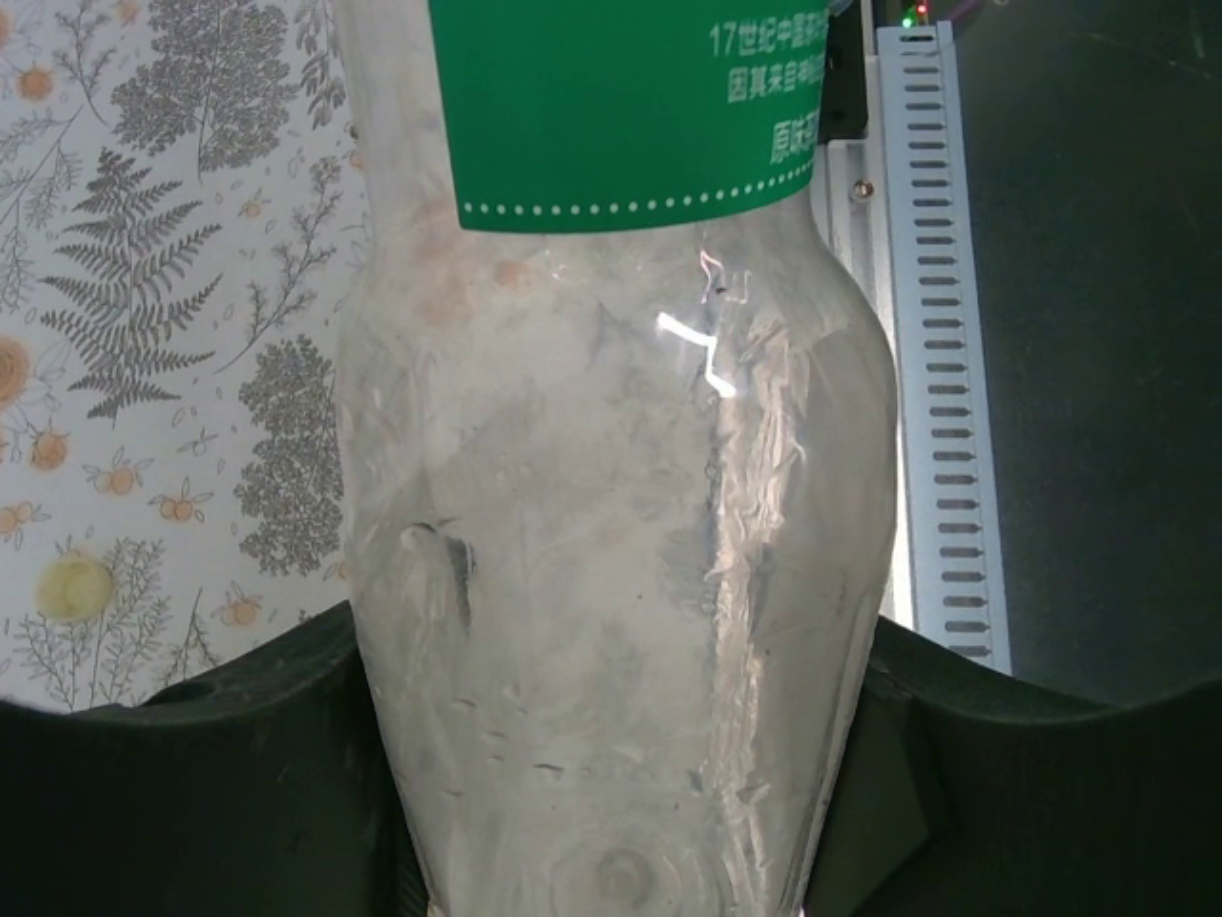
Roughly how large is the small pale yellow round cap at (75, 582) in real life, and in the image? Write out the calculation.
Real span ≈ 3.2 cm
Edges: (75, 554), (75, 621)
Span in the image = 621 - 554 = 67 px
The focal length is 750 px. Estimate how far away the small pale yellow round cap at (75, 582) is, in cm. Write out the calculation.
Depth = focal length · real span / span in the image = 750 · 3.2 / 67 = 35.8 cm
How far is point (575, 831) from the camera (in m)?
0.074
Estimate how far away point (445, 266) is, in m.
0.062
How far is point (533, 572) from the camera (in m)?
0.065
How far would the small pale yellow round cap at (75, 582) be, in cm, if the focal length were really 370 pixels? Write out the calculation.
Depth = focal length · real span / span in the image = 370 · 3.2 / 67 = 17.7 cm
